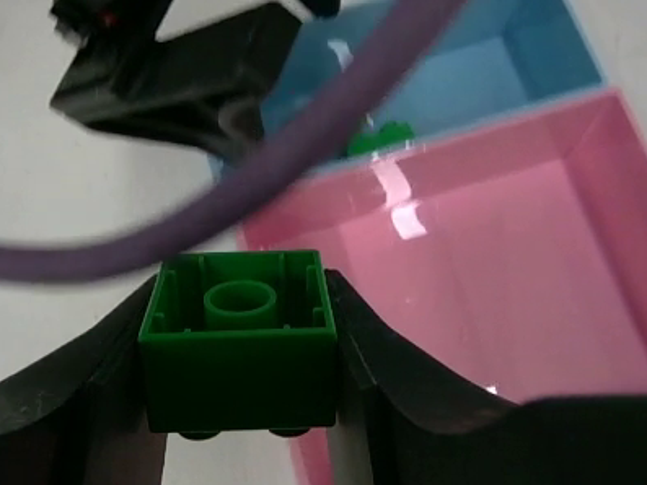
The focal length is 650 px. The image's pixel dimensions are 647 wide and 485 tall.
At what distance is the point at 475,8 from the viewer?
31.5 centimetres

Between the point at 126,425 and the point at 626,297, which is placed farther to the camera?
the point at 626,297

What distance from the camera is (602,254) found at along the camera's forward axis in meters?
0.318

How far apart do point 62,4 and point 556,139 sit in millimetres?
217

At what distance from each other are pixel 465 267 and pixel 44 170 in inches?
9.31

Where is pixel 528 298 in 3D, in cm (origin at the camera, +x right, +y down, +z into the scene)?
(9.7, 2.6, 31.6)

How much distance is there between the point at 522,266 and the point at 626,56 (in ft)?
0.425

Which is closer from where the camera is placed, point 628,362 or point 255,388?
point 255,388

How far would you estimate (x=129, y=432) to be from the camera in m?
0.095

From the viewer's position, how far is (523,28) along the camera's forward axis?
0.324 metres

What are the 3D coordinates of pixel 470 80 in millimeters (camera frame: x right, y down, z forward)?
(77, -86, 344)

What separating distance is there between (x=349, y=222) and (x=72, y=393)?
0.847ft

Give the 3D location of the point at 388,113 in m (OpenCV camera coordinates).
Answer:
(0.034, -0.069, 0.344)

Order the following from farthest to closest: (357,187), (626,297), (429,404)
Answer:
1. (626,297)
2. (357,187)
3. (429,404)

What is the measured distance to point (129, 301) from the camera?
0.400ft

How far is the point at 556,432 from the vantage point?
0.115 ft

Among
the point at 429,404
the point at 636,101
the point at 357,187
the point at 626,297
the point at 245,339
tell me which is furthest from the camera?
the point at 636,101

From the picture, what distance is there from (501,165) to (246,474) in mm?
190

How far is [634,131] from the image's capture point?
261 millimetres

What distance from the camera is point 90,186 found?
35.0 cm

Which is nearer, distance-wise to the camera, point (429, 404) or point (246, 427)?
point (429, 404)

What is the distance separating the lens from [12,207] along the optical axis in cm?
35.1
